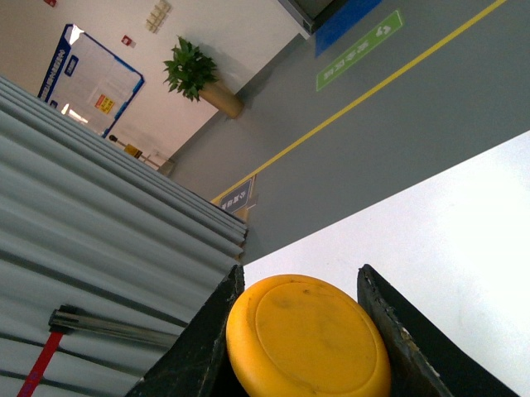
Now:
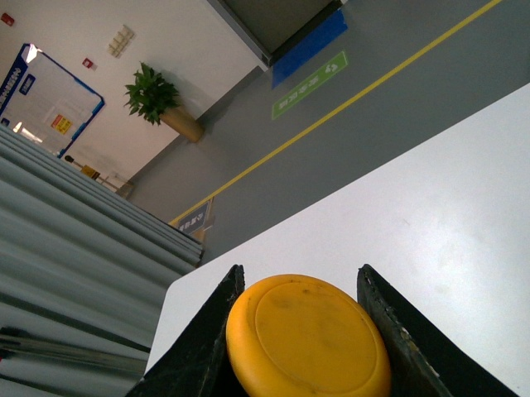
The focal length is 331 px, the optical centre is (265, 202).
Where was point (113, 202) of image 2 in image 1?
[159, 182]
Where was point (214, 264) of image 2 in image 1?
[276, 256]
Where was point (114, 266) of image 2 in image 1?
[162, 247]
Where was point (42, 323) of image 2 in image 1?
[97, 302]
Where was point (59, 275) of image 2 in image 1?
[110, 256]
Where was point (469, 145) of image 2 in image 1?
out of view
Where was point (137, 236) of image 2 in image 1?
[183, 216]
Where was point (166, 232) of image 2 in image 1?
[211, 212]
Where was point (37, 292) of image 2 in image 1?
[91, 272]
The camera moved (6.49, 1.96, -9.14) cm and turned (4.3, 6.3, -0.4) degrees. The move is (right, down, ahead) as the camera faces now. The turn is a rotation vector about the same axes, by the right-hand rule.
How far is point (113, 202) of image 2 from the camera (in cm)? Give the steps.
Match in image 1: (159, 182)
Lens distortion: small
Without the rotation = (159, 182) rotated by (-4.3, -6.3, 0.4) degrees = (118, 206)
Parallax in x = 118 - 113 = 5 px, too small to triangulate
Depth by eye: about 201.5 cm
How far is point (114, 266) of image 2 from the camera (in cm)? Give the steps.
Match in image 1: (162, 247)
Lens distortion: small
Without the rotation = (162, 247) rotated by (-4.3, -6.3, 0.4) degrees = (118, 274)
Parallax in y = 274 - 266 = 8 px, too small to triangulate
Depth by eye: about 182.2 cm
